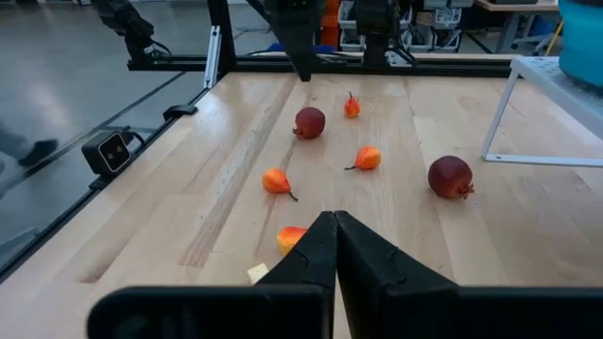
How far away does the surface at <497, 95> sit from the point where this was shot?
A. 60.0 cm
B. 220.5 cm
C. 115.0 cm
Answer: A
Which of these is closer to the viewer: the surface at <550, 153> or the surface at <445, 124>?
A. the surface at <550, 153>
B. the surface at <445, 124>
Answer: A
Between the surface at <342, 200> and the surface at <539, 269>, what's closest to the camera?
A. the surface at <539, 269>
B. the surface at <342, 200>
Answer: A
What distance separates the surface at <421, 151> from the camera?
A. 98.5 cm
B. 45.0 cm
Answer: B
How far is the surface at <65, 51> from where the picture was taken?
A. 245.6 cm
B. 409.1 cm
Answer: B
